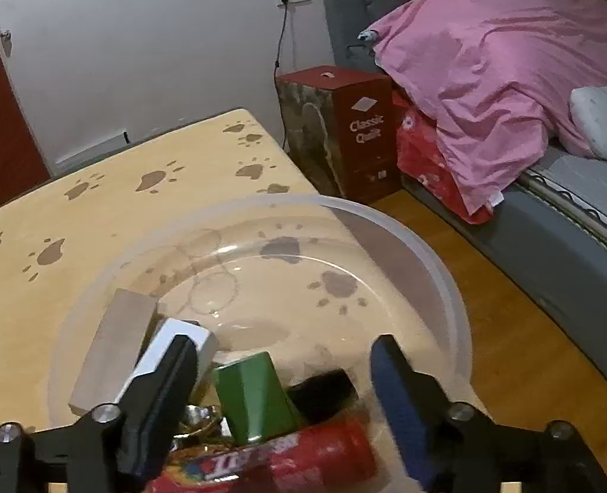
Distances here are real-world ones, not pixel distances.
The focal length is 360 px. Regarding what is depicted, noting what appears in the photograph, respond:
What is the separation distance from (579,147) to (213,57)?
1522mm

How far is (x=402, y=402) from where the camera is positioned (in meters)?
0.084

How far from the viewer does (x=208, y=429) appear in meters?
0.139

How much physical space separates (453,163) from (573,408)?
0.844 meters

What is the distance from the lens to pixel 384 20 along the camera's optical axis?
134.4cm

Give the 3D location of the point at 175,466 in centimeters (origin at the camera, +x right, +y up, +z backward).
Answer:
(-5.1, -9.0, -12.2)

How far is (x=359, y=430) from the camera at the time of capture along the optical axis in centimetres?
12.5

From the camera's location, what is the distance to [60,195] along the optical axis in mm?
418

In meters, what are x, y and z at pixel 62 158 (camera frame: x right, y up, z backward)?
(-1.185, 0.441, -1.476)

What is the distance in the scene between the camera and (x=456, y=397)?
127mm

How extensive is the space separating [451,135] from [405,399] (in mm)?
1178

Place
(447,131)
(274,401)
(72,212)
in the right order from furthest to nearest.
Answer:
(447,131)
(72,212)
(274,401)

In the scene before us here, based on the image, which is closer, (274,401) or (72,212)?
(274,401)

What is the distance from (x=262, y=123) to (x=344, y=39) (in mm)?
590

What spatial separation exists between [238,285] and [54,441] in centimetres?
18.0

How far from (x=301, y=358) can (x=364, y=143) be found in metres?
1.287

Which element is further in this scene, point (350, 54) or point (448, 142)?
point (350, 54)

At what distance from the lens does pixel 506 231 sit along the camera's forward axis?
99.7 centimetres

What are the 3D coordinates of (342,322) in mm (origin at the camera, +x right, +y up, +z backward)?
(22, -44, -204)

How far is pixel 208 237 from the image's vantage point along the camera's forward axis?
26.6 cm

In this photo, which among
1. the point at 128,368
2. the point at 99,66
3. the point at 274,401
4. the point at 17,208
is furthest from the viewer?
the point at 99,66

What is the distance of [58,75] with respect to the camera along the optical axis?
125.9 centimetres
